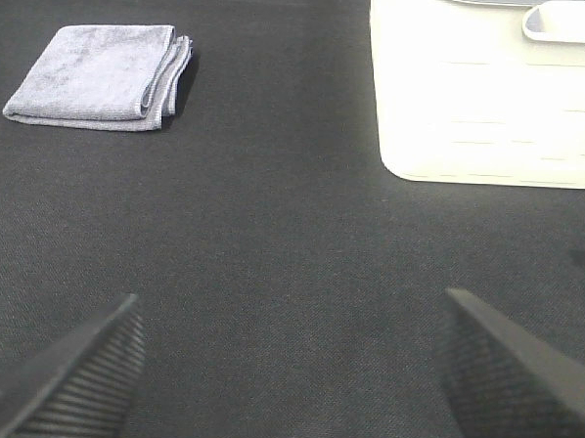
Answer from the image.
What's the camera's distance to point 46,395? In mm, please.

75 millimetres

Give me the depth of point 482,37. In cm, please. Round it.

32 centimetres

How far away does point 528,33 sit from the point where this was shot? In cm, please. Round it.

31 centimetres

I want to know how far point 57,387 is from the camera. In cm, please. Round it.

8 centimetres

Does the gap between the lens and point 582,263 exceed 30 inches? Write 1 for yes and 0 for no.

0

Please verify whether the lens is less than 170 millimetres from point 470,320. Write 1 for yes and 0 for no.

1

